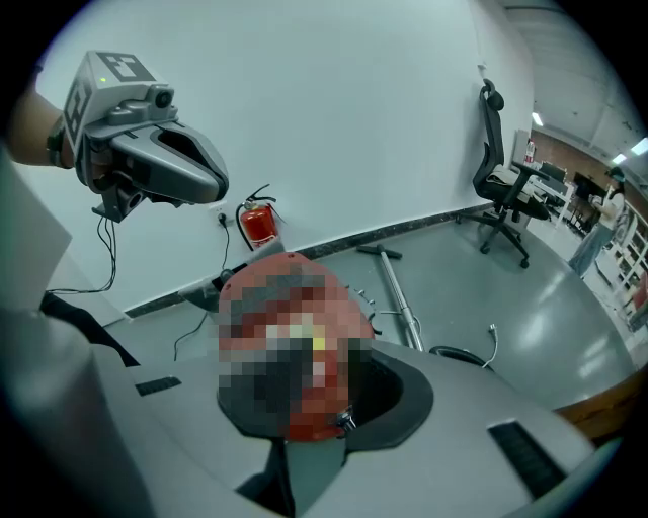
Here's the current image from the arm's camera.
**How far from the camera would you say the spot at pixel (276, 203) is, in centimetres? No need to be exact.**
Approx. 64 centimetres

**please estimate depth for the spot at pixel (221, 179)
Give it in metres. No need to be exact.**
Approx. 0.10 metres

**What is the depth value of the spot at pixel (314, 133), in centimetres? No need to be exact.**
Approx. 51 centimetres

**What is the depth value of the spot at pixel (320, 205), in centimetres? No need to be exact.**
Approx. 72 centimetres

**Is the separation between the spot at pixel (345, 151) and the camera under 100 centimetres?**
Yes

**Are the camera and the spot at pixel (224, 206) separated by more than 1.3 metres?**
No

